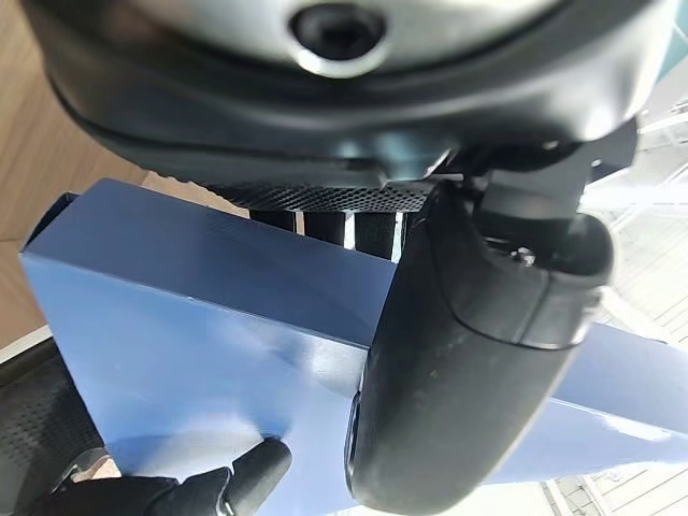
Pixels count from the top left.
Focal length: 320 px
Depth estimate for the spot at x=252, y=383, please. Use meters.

Somewhere near 0.12 m.

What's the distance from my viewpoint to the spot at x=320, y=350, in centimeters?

10 cm from the camera.

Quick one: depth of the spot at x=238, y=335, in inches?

Estimated at 4 in.

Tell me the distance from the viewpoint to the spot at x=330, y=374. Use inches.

Close to 4 in.

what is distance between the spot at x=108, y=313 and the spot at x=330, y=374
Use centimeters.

Close to 7 cm.

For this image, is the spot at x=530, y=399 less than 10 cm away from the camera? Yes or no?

yes

